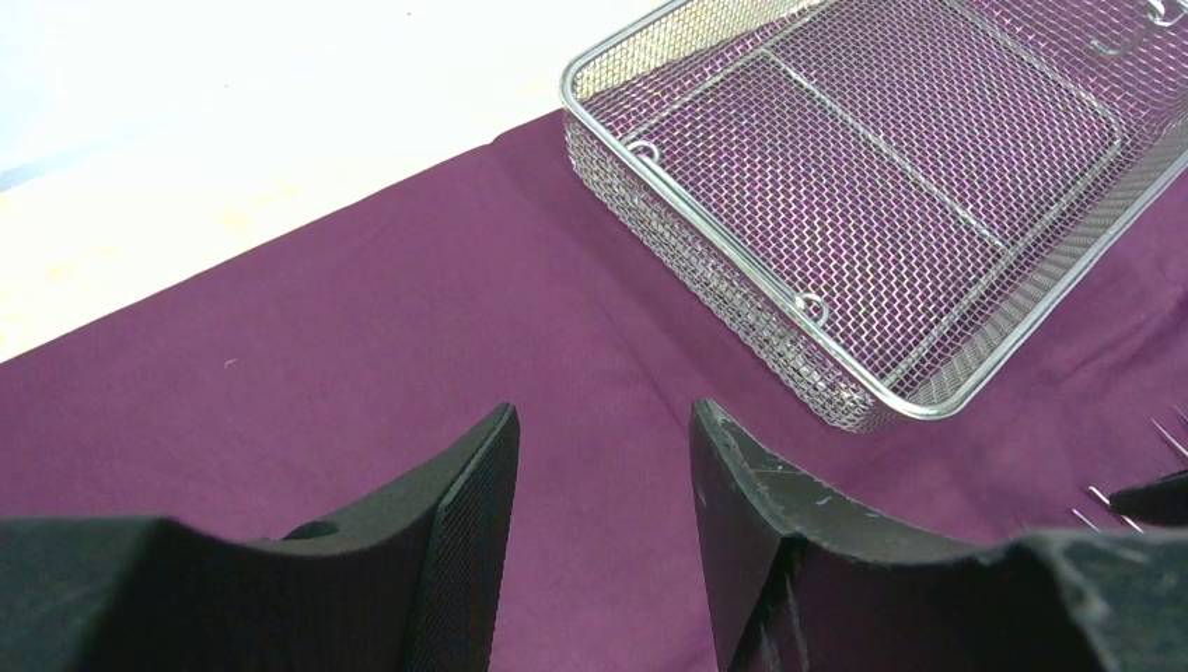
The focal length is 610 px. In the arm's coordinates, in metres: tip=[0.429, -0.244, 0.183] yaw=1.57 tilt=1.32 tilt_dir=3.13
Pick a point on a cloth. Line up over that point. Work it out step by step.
Cloth: at (250, 398)
Going straight down, the gripper lands at: (589, 518)
Gap right in the picture ≈ -0.172 m
Gap up in the picture ≈ 0.057 m
Picture right, in the arm's axes = (cos(yaw), sin(yaw)) = (cos(1.57), sin(1.57)) = (0.001, 1.000)
Picture up, in the arm's axes = (-sin(yaw), cos(yaw)) = (-1.000, 0.001)
Move = gap right · picture right + gap up · picture up = -0.172 · (0.001, 1.000) + 0.057 · (-1.000, 0.001) = (-0.057, -0.172) m
New position = tip + move = (0.429, -0.244) + (-0.057, -0.172) = (0.372, -0.416) m
Distance to move = √((-0.057)² + (-0.172)²) = 0.181 m
Already lined up (within 0.02 m)? 0.181 ≥ 0.02, so no
